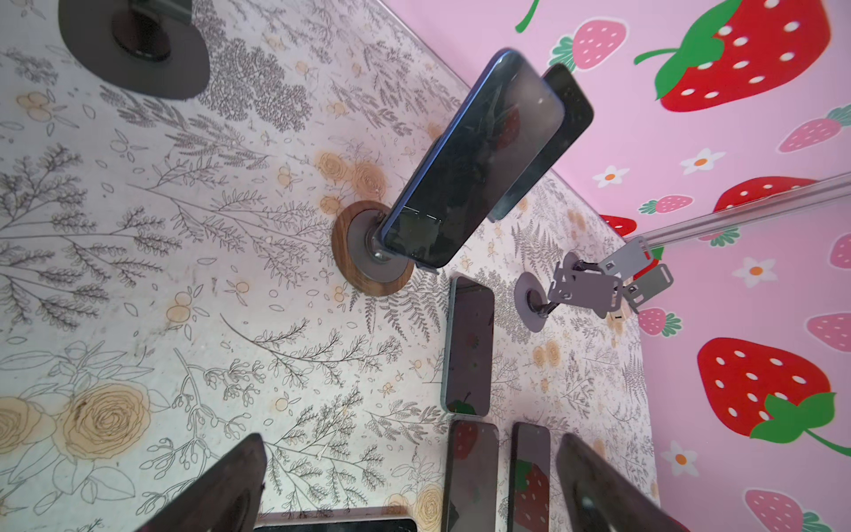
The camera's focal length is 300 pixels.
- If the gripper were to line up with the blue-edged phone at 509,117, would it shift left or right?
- The blue-edged phone at 509,117? right.
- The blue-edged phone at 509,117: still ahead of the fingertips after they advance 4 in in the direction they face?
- Yep.
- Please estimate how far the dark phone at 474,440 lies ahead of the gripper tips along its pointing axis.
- Still 15.6 cm.
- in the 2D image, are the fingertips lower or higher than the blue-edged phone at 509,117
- The fingertips are lower in the 2D image.
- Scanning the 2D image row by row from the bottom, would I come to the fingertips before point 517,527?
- Nope.
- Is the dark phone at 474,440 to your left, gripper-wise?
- Nope.
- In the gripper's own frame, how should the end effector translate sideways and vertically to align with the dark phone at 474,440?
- Move 7.0 cm to the right and 20.6 cm down.
